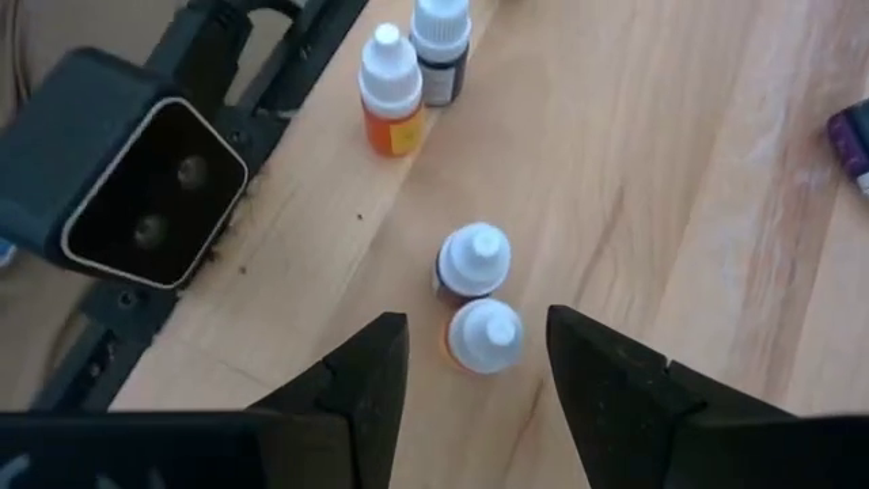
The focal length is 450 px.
The small white-capped bottle at (486,333) less wide than 40 millimetres?
A) No
B) Yes
Answer: B
